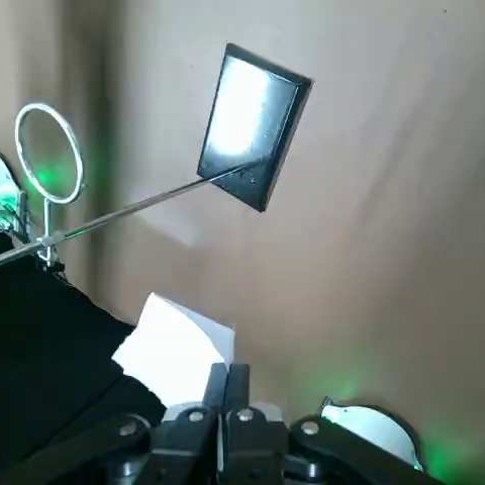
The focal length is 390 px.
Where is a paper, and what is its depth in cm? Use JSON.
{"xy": [170, 353], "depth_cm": 17.5}
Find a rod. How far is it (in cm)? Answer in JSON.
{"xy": [58, 236], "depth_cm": 36.1}
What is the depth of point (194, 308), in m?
0.805
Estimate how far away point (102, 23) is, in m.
0.641
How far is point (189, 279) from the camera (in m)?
0.779
